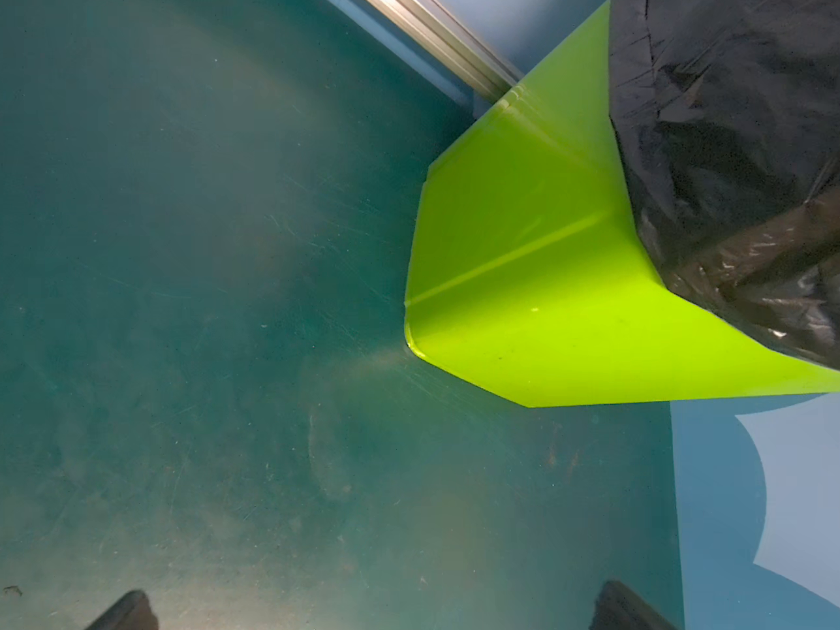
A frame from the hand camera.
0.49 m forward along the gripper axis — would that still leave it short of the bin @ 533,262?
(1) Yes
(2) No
(2)
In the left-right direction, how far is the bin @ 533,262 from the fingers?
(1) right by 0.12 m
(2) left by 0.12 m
(1)
